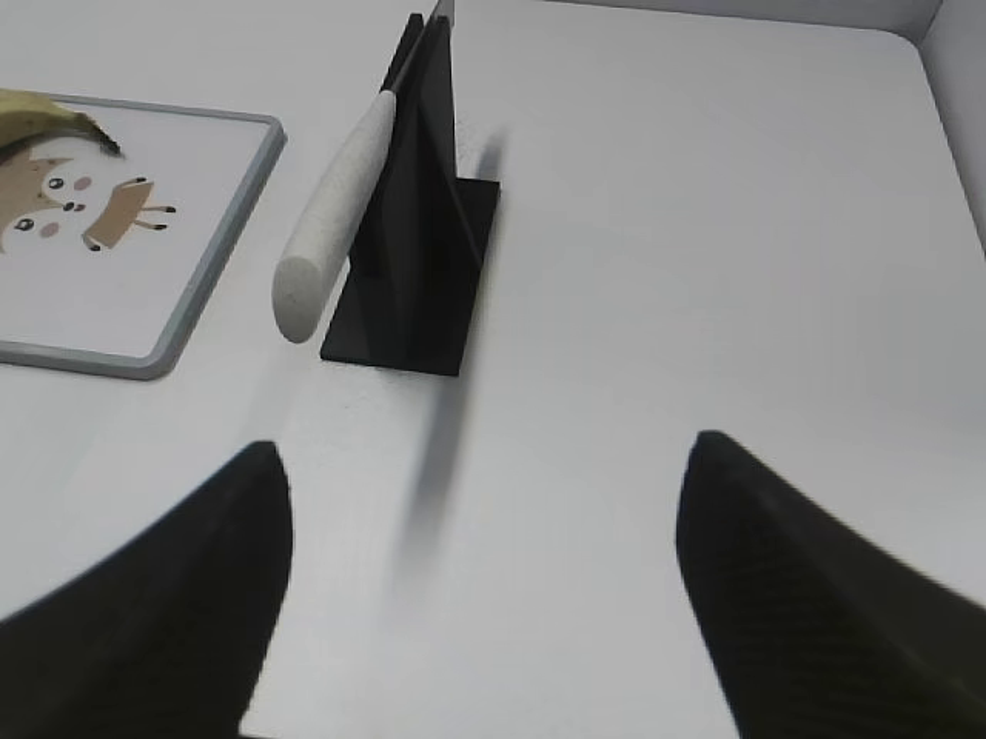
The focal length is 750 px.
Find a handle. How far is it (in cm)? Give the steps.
Location: (313, 257)
Edge pixels: (309, 202), (358, 224)
Size in the image = sqrt((358 - 309)**2 + (224 - 202)**2) = 54 px
True size ~ 2.0 cm
Distance from the camera = focal length * true size / size in the image = 750 * 2.0 / 54 = 27.8 cm
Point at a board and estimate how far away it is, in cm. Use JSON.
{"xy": [114, 242], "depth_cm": 47.3}
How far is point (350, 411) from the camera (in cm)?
41.0
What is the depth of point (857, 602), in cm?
7.4
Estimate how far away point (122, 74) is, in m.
0.581
